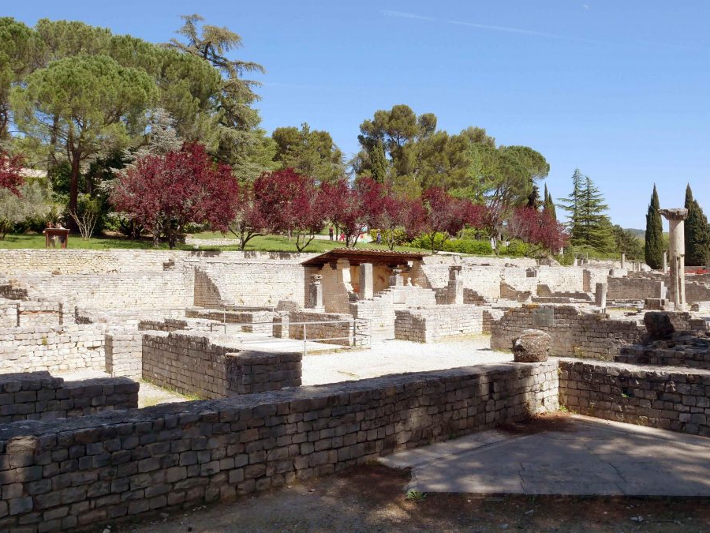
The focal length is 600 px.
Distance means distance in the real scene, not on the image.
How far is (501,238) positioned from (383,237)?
20132 millimetres

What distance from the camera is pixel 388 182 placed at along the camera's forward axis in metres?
67.5

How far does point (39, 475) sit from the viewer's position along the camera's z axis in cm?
504

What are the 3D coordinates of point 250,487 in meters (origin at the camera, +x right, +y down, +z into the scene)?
(-1.05, 2.23, 6.10)

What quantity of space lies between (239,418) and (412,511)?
6.29 ft

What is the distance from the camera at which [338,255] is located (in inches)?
1278

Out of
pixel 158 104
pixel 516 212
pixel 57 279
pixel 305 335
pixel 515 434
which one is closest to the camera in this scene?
pixel 515 434

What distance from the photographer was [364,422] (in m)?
6.98

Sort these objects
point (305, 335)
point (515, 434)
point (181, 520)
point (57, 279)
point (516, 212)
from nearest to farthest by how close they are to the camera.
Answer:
point (181, 520), point (515, 434), point (305, 335), point (57, 279), point (516, 212)

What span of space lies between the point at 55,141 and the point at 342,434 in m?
38.8

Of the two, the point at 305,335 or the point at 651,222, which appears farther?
the point at 651,222

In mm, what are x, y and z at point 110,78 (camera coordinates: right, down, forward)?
(-15052, -11563, 37640)

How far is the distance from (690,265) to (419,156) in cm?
3539

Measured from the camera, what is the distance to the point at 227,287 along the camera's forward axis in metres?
32.1

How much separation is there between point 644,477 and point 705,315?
28.1 m

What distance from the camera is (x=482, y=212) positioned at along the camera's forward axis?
5886cm

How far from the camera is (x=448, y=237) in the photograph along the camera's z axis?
203 ft

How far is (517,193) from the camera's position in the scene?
240 ft

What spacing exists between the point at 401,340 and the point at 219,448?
595 inches

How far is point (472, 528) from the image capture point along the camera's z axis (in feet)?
17.4

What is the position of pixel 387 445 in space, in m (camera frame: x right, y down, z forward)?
(0.40, 2.15, 7.20)

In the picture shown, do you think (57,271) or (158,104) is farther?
(158,104)

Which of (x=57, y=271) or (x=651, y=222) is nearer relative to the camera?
(x=57, y=271)
